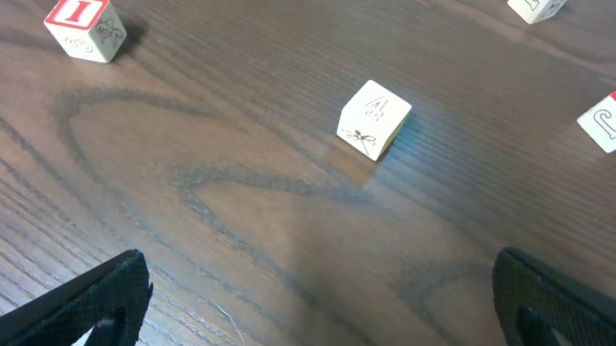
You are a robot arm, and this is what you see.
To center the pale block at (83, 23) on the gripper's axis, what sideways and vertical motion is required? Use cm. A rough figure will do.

Left: 14 centimetres, then up: 5 centimetres

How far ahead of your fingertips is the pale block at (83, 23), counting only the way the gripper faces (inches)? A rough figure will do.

Around 6 inches

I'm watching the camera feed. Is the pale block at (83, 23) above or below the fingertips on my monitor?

Above

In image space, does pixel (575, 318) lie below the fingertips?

Yes

